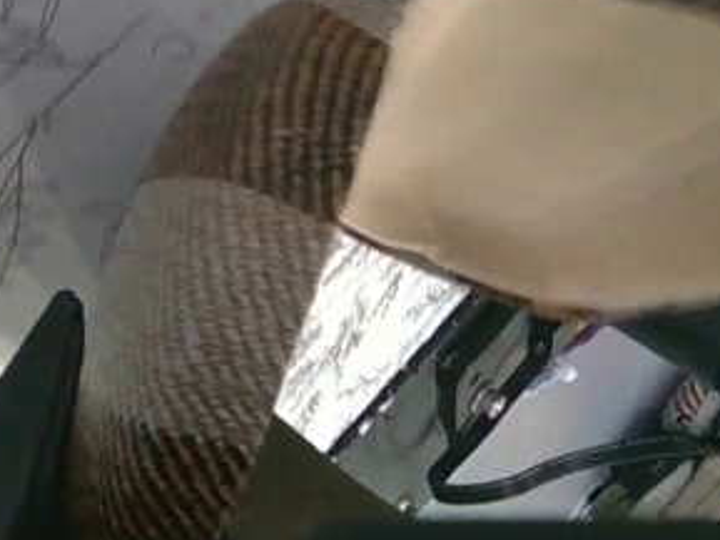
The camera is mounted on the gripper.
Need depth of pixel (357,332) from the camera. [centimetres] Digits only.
31.2

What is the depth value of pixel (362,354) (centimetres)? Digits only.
32.4

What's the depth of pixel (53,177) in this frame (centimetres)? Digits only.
16.6

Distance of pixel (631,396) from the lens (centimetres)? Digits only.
57.7

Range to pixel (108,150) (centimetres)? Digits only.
17.4

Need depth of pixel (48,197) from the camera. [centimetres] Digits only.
16.8

